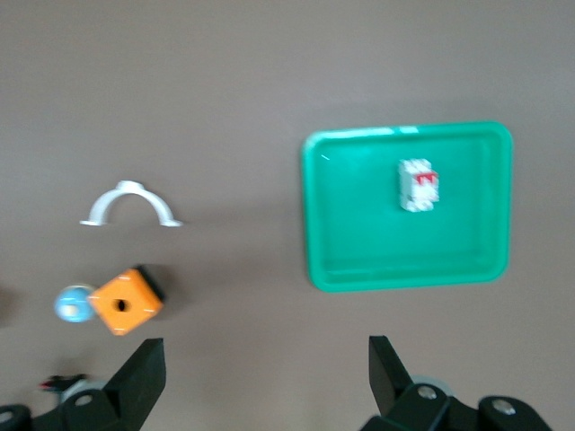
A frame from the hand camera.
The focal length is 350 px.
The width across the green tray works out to 331 mm.
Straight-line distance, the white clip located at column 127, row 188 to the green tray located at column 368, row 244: 411 mm.
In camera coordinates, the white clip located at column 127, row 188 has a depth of 562 mm.
